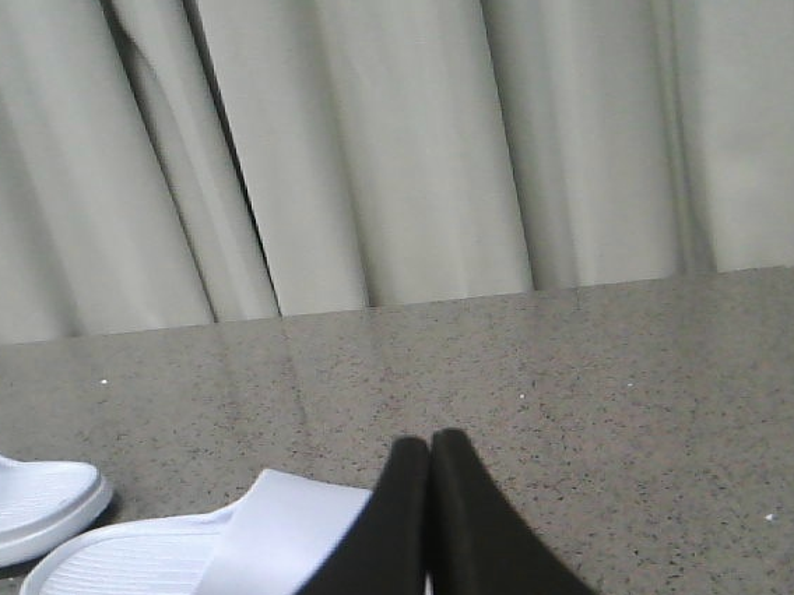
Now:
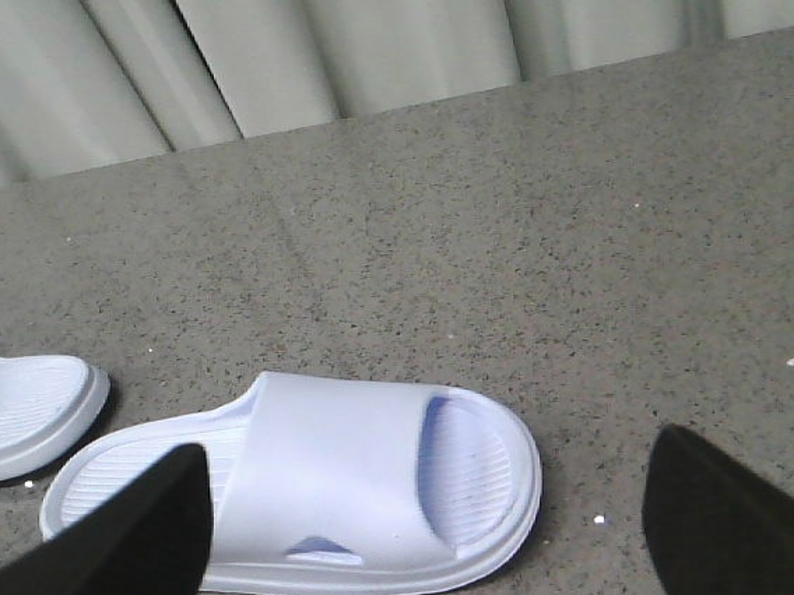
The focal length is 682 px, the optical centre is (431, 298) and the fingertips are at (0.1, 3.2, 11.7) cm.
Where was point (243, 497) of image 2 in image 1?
[220, 577]
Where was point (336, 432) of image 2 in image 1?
[323, 520]
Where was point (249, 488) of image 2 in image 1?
[227, 568]
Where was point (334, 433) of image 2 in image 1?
[321, 521]
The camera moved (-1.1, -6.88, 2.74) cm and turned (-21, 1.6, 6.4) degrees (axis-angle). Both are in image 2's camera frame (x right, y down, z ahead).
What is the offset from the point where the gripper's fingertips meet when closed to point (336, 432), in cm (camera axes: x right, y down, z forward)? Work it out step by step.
Match in image 1: (323, 520)
Lens distortion: small
Without the rotation = (323, 520) rotated by (21, -1.6, -6.4) degrees = (320, 275)
Disparity in y = 275 - 432 = -157 px
Pixels from centre = 275 - 298 = -23 px
Depth = (focal length * move down - pixels from centre * move ahead) / disparity = (682 * (-6.88) - (-23) * 2.74) / (-157) = (-4692.16 - (-63.02)) / (-157) = -4629.14 / (-157) = 29.5 cm
Right of the camera = (x - centre x) * depth / focal length = (336 - 431) * 29.5 / 682 = -4.1 cm
Down from the camera = (y - centre y) * depth / focal length = (432 - 298) * 29.5 / 682 = 5.8 cm
From the fingertips = (right, down, depth) - fingertips = (-4.1, 5.8, 29.5) - (0.1, 3.2, 11.7) = (-4.2, 2.6, 17.8) cm
Between the fingers? no
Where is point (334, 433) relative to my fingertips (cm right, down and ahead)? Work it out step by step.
Match in image 1: (321, 521)
Lens distortion: small
Without the rotation = (321, 521) rotated by (21, -1.6, -6.4) degrees = (318, 276)
Disparity in y = 276 - 433 = -157 px
Pixels from centre = 276 - 298 = -22 px
Depth = (focal length * move down - pixels from centre * move ahead) / disparity = (682 * (-6.88) - (-22) * 2.74) / (-157) = (-4692.16 - (-60.28)) / (-157) = -4631.88 / (-157) = 29.5 cm
Right of the camera = (x - centre x) * depth / focal length = (334 - 431) * 29.5 / 682 = -4.2 cm
Down from the camera = (y - centre y) * depth / focal length = (433 - 298) * 29.5 / 682 = 5.8 cm
From the fingertips = (right, down, depth) - fingertips = (-4.2, 5.8, 29.5) - (0.1, 3.2, 11.7) = (-4.3, 2.6, 17.8) cm
Between the fingers? no
